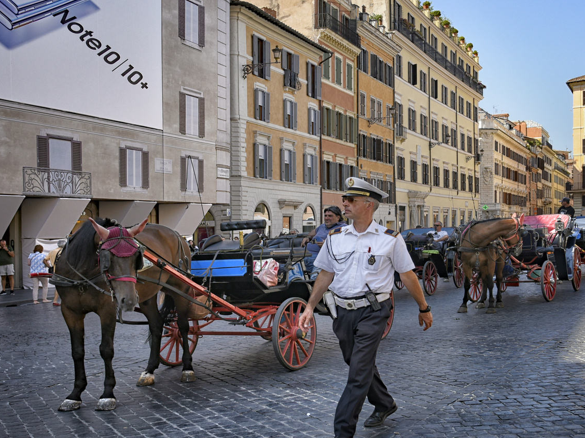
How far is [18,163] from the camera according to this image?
848 inches

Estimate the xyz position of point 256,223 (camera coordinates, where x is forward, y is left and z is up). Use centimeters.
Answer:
(948, 47, -6)

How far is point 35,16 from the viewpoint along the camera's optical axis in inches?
854

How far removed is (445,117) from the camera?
186 feet

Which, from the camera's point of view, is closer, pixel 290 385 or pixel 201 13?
pixel 290 385

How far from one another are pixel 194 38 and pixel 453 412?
2481 cm

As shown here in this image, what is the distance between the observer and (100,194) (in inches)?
958

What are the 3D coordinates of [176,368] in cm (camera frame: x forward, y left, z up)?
(823, 133, -172)

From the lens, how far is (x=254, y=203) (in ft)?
102

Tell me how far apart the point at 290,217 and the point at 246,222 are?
81.6 feet

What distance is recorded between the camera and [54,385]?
743 cm

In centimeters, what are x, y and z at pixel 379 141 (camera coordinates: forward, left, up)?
(4431, -554, 498)

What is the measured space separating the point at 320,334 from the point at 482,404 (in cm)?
473

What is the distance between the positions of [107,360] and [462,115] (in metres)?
58.2

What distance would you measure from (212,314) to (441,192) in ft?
160

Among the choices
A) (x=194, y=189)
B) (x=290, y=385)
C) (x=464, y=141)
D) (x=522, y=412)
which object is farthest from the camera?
(x=464, y=141)

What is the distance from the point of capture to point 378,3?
1783 inches

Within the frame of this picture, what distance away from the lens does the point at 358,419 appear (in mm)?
5172

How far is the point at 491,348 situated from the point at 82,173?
17.9 m

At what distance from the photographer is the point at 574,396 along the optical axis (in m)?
6.09

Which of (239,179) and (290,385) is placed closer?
(290,385)

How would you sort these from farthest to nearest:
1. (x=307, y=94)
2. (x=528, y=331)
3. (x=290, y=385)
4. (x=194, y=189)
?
(x=307, y=94), (x=194, y=189), (x=528, y=331), (x=290, y=385)
